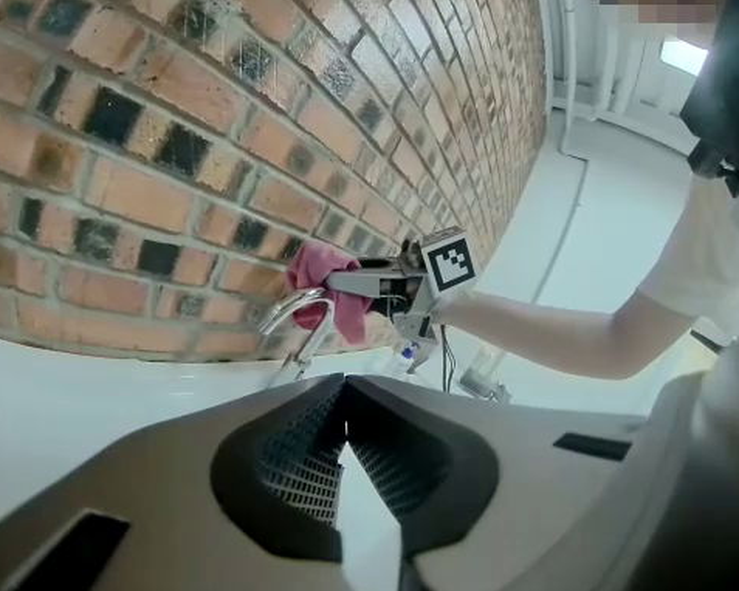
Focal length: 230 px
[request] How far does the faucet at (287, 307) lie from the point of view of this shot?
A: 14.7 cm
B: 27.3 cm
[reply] B: 27.3 cm
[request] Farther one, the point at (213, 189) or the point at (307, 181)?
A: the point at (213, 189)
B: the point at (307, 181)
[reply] B: the point at (307, 181)
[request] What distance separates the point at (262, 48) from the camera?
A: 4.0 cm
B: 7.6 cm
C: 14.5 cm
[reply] C: 14.5 cm
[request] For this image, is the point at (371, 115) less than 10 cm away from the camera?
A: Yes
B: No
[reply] B: No
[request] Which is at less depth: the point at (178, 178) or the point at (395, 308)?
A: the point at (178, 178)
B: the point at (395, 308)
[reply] A: the point at (178, 178)
